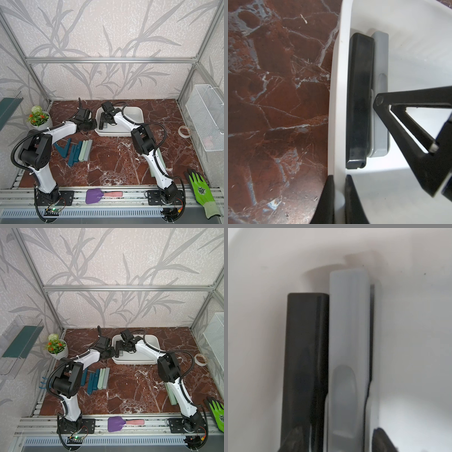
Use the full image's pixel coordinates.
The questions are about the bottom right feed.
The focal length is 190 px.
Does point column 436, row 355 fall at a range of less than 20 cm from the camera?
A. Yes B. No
A
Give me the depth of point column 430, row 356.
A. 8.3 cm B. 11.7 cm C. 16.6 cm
B
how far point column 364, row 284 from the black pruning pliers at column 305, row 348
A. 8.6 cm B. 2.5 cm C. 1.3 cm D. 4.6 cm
D
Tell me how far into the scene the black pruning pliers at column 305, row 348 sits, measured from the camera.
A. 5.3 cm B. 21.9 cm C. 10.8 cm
C
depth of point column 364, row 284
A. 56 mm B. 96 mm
B
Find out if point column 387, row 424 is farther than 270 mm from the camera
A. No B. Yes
A
